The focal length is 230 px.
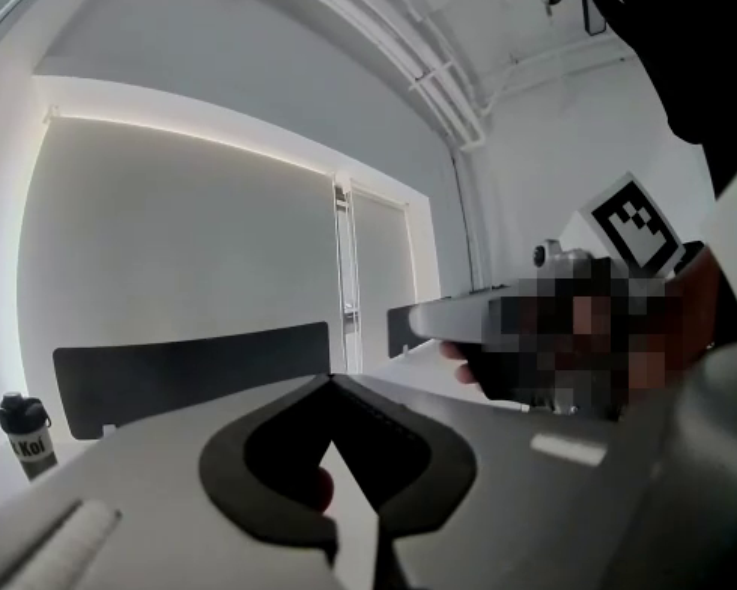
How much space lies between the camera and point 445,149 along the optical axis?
2069mm

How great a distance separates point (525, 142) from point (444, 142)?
903 millimetres

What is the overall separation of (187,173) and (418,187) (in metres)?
1.379

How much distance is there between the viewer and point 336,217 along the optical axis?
42.58 inches

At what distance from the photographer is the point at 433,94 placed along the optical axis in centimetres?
141.4

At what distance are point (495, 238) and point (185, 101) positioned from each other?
2.746m

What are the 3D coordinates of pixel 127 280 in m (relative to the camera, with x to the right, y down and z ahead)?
(-0.685, -0.020, 0.432)

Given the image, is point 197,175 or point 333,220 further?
point 333,220

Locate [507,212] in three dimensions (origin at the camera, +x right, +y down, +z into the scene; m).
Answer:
(1.527, -0.841, 2.202)

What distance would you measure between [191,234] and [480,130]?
104.24 inches

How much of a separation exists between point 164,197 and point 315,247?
631 mm

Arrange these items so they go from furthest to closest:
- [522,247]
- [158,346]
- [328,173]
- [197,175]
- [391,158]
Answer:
[522,247] > [391,158] > [328,173] > [197,175] > [158,346]

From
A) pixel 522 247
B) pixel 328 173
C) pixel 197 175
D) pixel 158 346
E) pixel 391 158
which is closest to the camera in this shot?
pixel 158 346

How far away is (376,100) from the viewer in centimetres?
117.9

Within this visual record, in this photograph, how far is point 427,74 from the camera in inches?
48.15

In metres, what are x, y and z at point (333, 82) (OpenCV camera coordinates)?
(-0.149, -1.125, 0.884)

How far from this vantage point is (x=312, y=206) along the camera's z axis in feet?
3.173

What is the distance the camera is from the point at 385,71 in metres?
1.224

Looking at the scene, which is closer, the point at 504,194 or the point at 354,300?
the point at 354,300

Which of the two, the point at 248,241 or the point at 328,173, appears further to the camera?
the point at 328,173

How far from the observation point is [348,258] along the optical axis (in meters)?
1.144

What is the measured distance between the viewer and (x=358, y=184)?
1.195 metres

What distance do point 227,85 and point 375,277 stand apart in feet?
3.736
